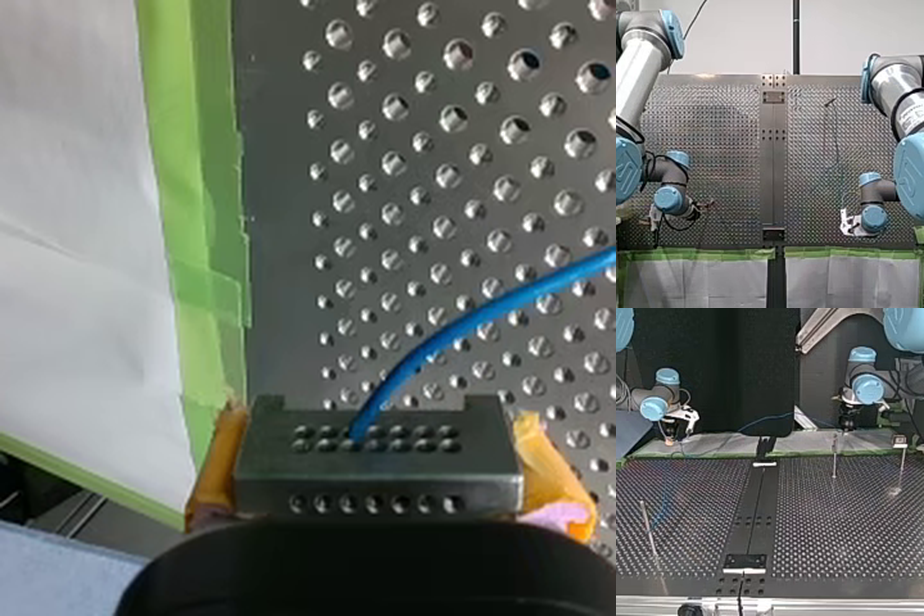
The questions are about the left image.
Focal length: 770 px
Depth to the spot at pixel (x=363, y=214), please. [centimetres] roughly 28.3 centimetres
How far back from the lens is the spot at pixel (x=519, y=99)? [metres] roughly 0.229 metres
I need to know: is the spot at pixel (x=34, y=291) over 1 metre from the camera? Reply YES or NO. NO
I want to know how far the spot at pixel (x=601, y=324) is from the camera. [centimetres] roughly 25.9 centimetres
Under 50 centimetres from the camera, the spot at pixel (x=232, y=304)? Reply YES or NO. YES
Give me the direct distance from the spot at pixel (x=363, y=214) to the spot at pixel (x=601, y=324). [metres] roughly 0.093 metres
